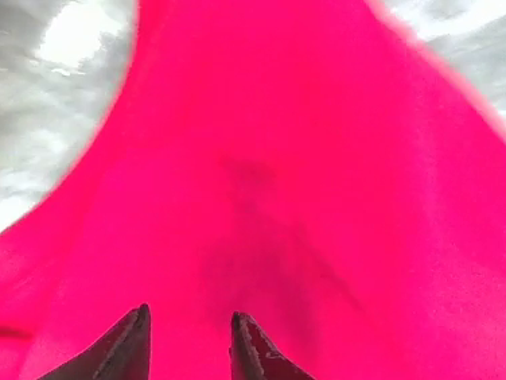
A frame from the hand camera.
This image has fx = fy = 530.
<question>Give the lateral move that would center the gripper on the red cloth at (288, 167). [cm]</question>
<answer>3.4 cm right</answer>
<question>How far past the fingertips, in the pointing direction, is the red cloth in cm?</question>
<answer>6.8 cm</answer>
